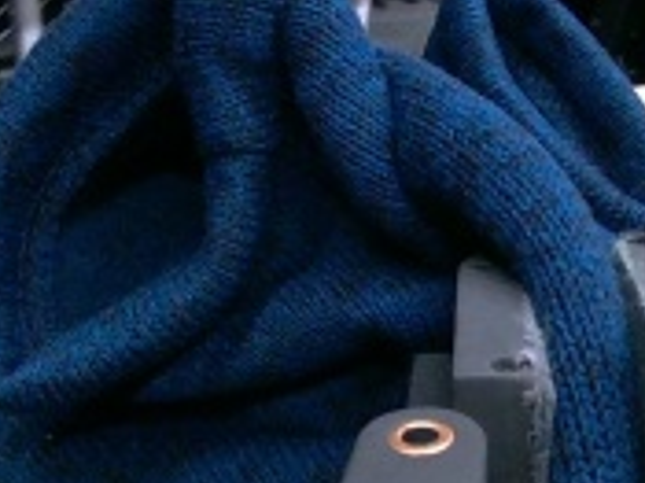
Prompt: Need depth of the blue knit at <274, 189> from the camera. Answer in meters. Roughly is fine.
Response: 0.11 m

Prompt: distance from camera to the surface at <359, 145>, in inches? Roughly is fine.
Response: 4 in

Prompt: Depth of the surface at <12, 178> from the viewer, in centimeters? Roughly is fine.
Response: 12 cm

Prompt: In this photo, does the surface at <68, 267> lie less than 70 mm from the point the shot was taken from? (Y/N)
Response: N

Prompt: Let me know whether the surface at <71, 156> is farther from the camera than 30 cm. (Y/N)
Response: N

